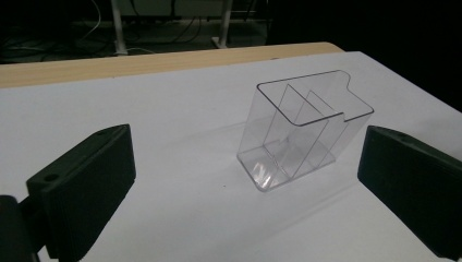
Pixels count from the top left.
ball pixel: No ball in view.
the organizer camera depth: 20.3 cm.
